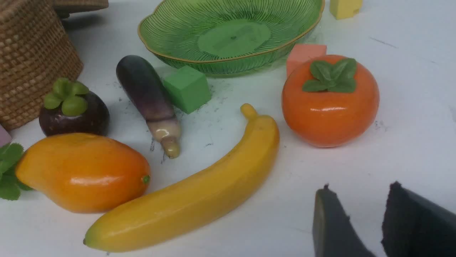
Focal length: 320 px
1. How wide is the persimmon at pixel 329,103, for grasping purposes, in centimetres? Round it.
Probably around 8 centimetres.
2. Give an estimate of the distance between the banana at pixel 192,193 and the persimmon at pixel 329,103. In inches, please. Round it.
Around 5 inches, point to point.
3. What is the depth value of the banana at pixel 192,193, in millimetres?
230 millimetres.
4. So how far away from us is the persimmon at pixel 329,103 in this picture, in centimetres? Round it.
Looks like 26 centimetres.
